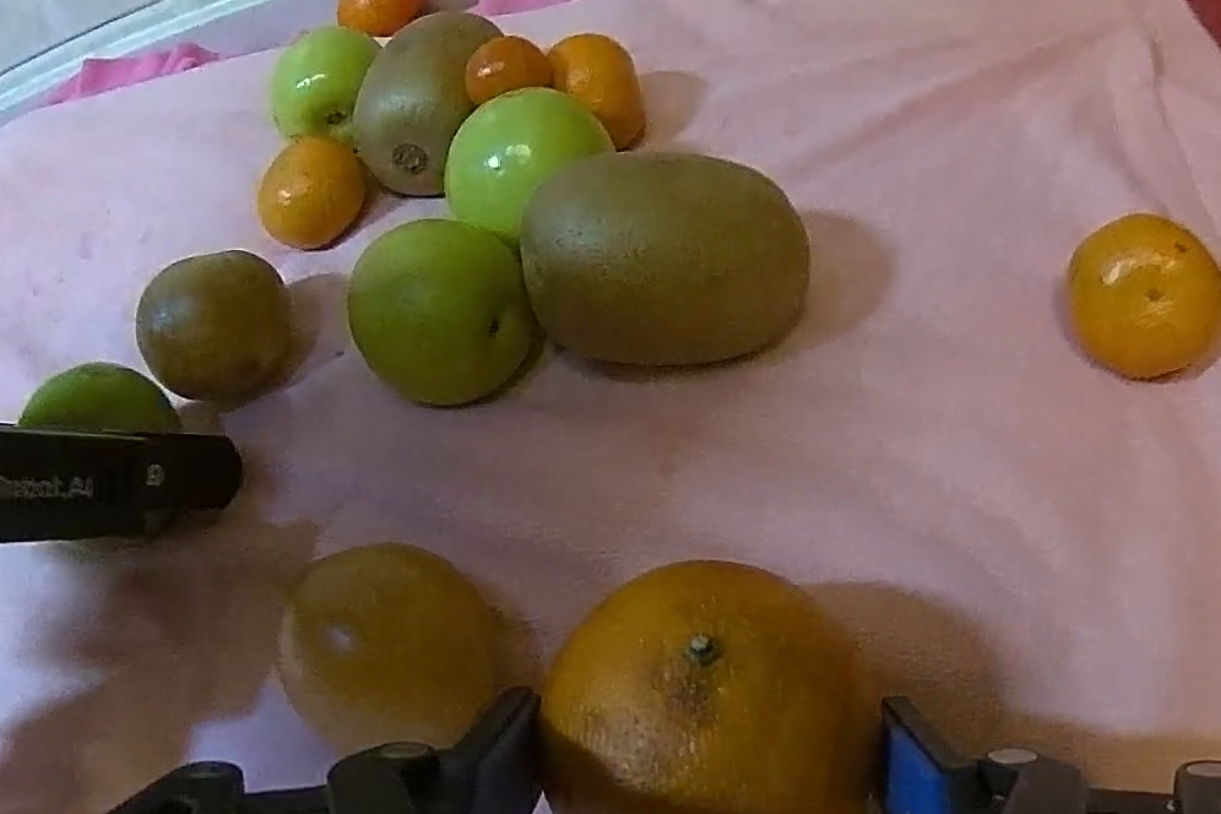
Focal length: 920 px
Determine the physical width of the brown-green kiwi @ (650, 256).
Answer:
0.068 m.
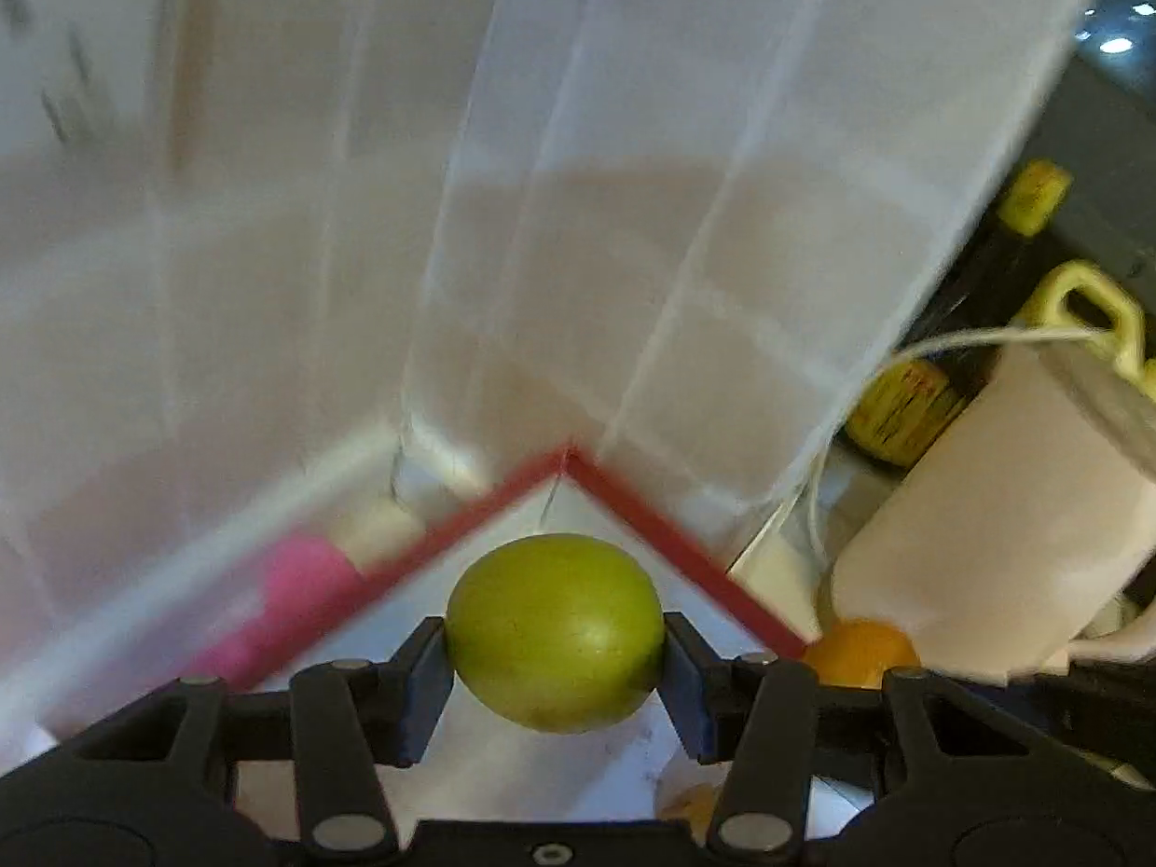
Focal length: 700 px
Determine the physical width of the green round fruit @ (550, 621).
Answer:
0.044 m.
